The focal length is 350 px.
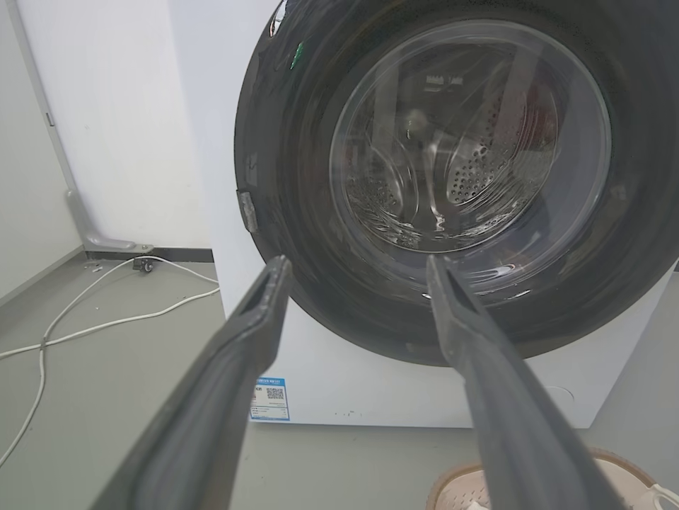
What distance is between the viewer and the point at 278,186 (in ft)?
1.265

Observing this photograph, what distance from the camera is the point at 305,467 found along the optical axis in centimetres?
60.8

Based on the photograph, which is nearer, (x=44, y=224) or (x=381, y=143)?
(x=381, y=143)

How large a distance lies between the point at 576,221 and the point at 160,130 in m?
1.064

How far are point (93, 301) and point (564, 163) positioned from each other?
1.244m

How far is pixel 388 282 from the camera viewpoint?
460 millimetres

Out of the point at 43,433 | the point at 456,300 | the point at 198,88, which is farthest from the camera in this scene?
the point at 43,433

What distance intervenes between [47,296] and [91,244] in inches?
8.14

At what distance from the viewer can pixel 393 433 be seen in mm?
647

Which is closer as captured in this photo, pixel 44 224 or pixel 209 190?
pixel 209 190

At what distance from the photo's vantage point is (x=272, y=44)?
316mm

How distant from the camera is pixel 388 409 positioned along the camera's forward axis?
61.3 centimetres

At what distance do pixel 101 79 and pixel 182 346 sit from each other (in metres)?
0.752

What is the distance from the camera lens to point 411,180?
44.2 centimetres

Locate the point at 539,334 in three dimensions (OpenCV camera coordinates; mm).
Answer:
(258, 103, 430)

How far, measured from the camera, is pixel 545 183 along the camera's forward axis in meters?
0.415

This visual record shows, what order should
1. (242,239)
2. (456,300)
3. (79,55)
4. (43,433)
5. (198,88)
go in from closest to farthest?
(456,300)
(198,88)
(242,239)
(43,433)
(79,55)

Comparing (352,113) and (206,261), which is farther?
(206,261)

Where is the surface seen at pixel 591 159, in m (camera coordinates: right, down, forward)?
(0.280, -0.107, 0.357)

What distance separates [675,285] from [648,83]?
3.338 ft

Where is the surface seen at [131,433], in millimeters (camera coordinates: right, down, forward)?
(-390, 334, 678)

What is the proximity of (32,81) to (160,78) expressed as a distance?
362 millimetres

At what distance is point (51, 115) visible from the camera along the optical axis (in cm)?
102.6
